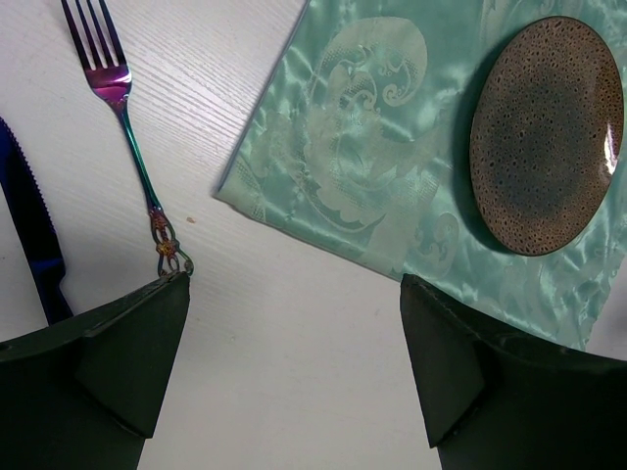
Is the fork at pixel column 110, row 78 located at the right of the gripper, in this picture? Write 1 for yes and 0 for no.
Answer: 0
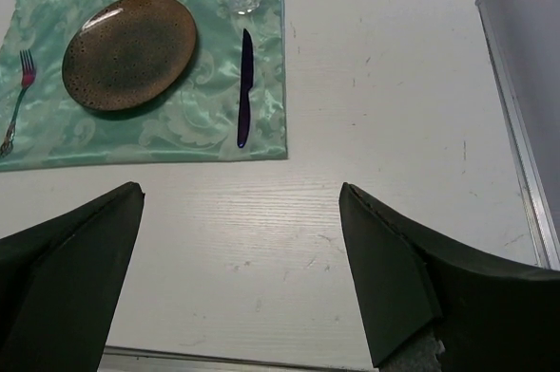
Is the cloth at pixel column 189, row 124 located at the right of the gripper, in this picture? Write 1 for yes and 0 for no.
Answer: 0
